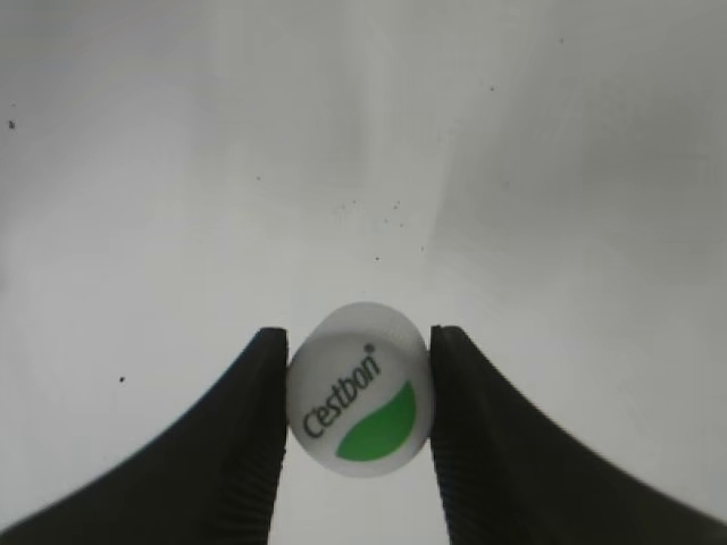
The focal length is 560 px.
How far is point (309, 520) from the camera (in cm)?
19.1
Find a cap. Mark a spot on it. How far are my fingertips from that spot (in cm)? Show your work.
Where the fingertips would meet: pixel (360, 368), depth ≈ 12.1 cm
Cap: pixel (360, 387), depth ≈ 10.5 cm
Forward = object depth - fingertip depth = 10.5 - 12.1 = -1.6 cm
Right of the fingertips ≈ 0.0 cm
Down from the fingertips ≈ 0.0 cm
Straight-line distance = sqrt(forward^2 + right^2 + down^2) = sqrt((-1.6)^2 + 0.0^2 + 0.0^2) = 1.6 cm
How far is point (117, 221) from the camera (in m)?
0.16
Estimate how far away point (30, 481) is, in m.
0.20
